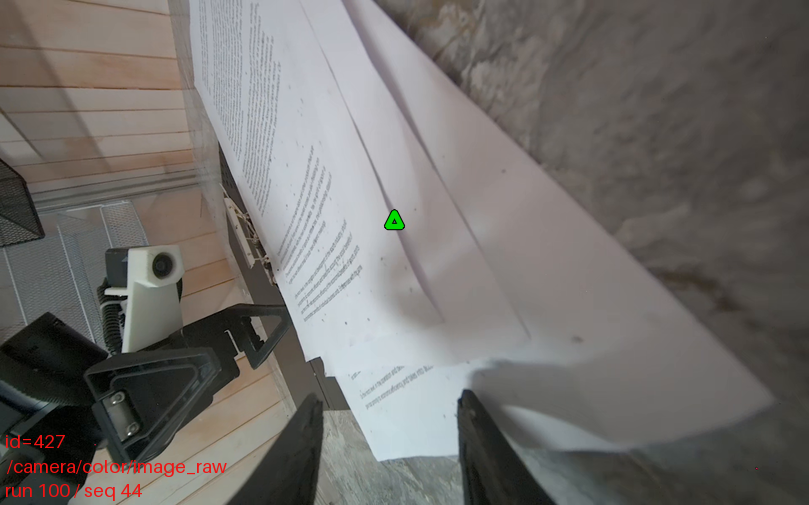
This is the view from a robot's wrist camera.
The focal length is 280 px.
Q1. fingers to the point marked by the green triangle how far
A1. Around 6.0 cm

